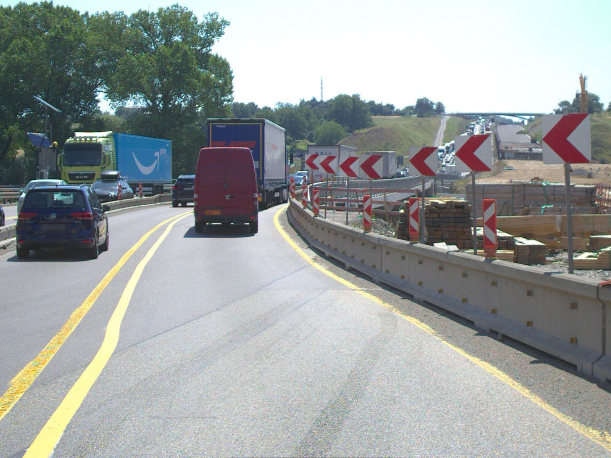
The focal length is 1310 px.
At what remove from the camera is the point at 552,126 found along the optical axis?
12.9 metres

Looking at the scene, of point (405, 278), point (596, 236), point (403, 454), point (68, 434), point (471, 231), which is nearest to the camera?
point (403, 454)

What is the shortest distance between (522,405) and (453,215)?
24.8 meters

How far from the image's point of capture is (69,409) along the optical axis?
9.52 m

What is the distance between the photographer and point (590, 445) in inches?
324

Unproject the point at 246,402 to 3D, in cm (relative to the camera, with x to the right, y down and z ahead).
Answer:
(-45, 130, 988)

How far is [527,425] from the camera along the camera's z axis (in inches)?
347

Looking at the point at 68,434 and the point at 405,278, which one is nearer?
the point at 68,434

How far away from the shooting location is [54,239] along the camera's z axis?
2777cm

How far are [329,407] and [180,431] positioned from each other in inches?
57.5

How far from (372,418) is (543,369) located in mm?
3009

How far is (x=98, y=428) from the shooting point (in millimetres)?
8701

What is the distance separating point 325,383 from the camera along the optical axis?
35.4ft

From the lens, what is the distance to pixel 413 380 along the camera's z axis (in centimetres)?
1096

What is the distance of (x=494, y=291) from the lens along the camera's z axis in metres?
15.3

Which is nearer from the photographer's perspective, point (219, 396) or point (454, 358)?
point (219, 396)

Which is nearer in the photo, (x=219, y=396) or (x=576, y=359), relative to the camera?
(x=219, y=396)

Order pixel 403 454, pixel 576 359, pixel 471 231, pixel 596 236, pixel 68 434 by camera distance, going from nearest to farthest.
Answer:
pixel 403 454 → pixel 68 434 → pixel 576 359 → pixel 471 231 → pixel 596 236

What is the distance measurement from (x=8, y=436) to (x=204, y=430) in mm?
1273

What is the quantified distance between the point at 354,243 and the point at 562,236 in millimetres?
12298

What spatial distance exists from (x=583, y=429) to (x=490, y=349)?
4346 millimetres

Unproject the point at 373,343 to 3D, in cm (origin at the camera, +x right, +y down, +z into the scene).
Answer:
(72, 120, 1381)

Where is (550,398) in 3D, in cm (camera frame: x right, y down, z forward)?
(189, 130, 1012)
